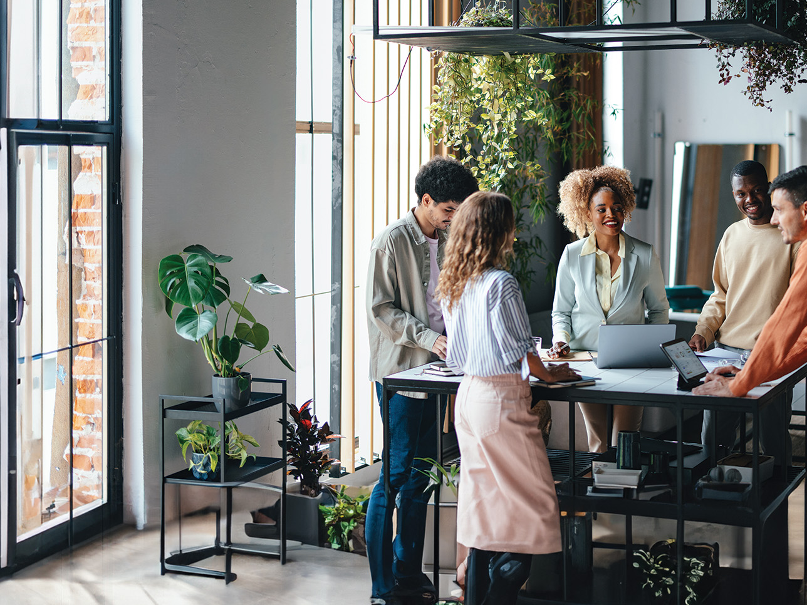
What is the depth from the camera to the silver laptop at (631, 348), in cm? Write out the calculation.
Opposite edges: (598, 339), (675, 338)
Real size parallel to the image plane ≈ 27.8 cm
Apparent size = √((675 - 598)² + (339 - 338)²) = 77 px
Focal length ≈ 1200 px
Depth = focal length · real size / apparent size = 1200 · 27.8 / 77 = 433.2 cm
